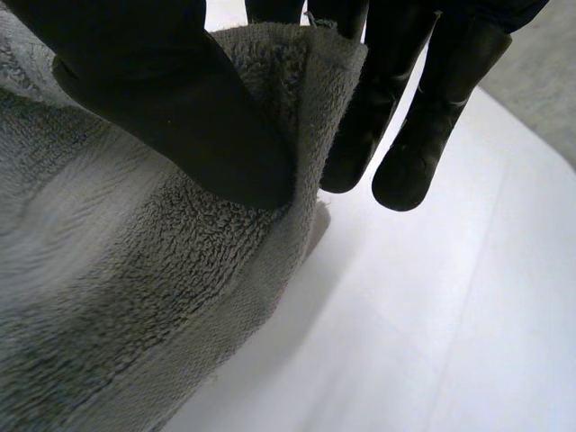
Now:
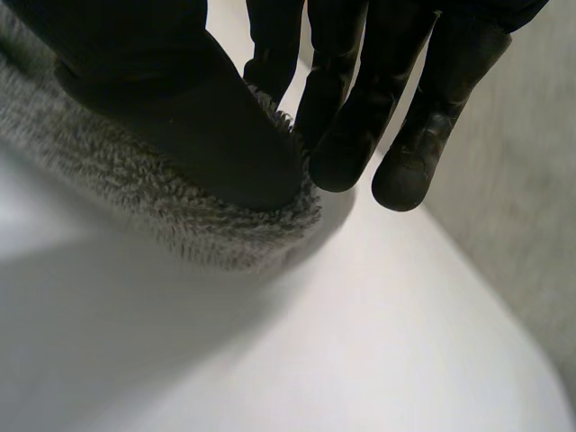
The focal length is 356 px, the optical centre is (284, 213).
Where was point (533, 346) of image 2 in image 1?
[551, 155]
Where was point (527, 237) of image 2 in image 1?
[540, 48]
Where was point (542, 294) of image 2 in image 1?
[561, 104]
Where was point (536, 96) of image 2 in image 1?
out of view
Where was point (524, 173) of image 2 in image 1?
out of view
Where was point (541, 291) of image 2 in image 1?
[559, 101]
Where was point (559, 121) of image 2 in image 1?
out of view
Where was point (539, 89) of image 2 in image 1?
out of view
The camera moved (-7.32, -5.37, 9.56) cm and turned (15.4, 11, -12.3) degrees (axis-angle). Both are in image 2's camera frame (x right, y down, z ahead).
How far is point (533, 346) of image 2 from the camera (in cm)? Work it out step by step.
Same point in image 1: (551, 155)
Lens distortion: small
With the camera's turn undone = (551, 155) rotated by (-15.4, -11, 12.3) degrees = (455, 298)
Disparity in x = 455 - 533 = -78 px
Pixels from centre = 455 - 284 = 171 px
Depth = (focal length * move right - pixels from centre * move ahead) / disparity = (356 * (-7.32) - 171 * 9.56) / (-78) = (-2605.92 - 1634.76) / (-78) = -4240.68 / (-78) = 54.4 cm
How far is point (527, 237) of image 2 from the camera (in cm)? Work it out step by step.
Same point in image 1: (540, 48)
Lens distortion: small
With the camera's turn undone = (540, 48) rotated by (-15.4, -11, 12.3) degrees = (451, 205)
Disparity in x = 451 - 527 = -76 px
Pixels from centre = 451 - 284 = 167 px
Depth = (focal length * move right - pixels from centre * move ahead) / disparity = (356 * (-7.32) - 167 * 9.56) / (-76) = (-2605.92 - 1596.52) / (-76) = -4202.44 / (-76) = 55.3 cm
